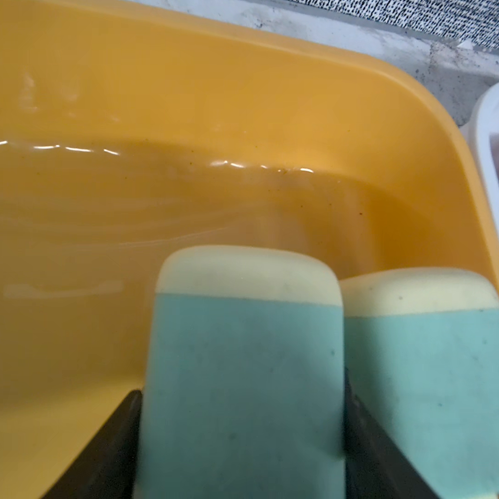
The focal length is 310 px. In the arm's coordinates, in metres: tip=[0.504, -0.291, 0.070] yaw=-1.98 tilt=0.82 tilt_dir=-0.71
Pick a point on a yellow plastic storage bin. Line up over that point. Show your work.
Yellow plastic storage bin: at (68, 90)
Going straight down, the gripper lands at: (234, 402)
Gap right in the picture: about -0.067 m
Gap up in the picture: about 0.111 m
Picture right, in the arm's axes = (cos(yaw), sin(yaw)) = (cos(-1.98), sin(-1.98)) = (-0.398, -0.917)
Picture up, in the arm's axes = (-sin(yaw), cos(yaw)) = (0.917, -0.398)
Move = gap right * picture right + gap up * picture up = -0.067 * (-0.398, -0.917) + 0.111 * (0.917, -0.398) = (0.128, 0.017) m
New position = tip + move = (0.504, -0.291) + (0.128, 0.017) = (0.632, -0.274) m
Length of the move = sqrt(0.128^2 + 0.017^2) = 0.129 m
Lined up before moving (within 0.02 m)? 0.129 >= 0.02, so no
